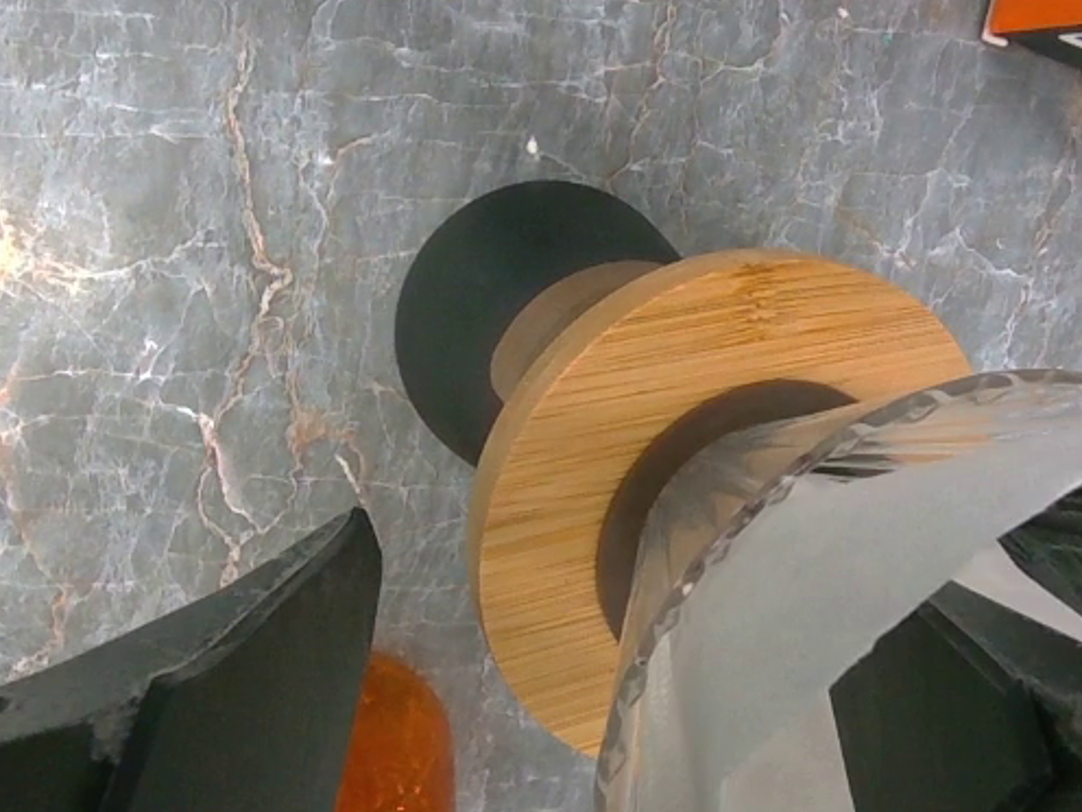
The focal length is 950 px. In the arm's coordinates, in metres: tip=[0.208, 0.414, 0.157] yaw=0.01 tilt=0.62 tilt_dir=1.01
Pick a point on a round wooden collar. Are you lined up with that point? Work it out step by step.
Round wooden collar: pixel (731, 321)
Going straight down, the gripper lands at: (585, 522)
Offset right in the image ≈ 0.025 m
Offset up in the image ≈ 0.031 m
Image right, in the arm's axes = (cos(yaw), sin(yaw)) = (cos(0.01), sin(0.01)) = (1.000, 0.010)
Image up, in the arm's axes = (-sin(yaw), cos(yaw)) = (-0.010, 1.000)
Move = offset right * image right + offset up * image up = 0.025 * (1.000, 0.010) + 0.031 * (-0.010, 1.000) = (0.025, 0.031) m
Goal = tip + move = (0.208, 0.414) + (0.025, 0.031) = (0.233, 0.445) m
Distance to move = sqrt(0.025^2 + 0.031^2) = 0.040 m
Lined up (within 0.02 m)? 0.040 >= 0.02, so no
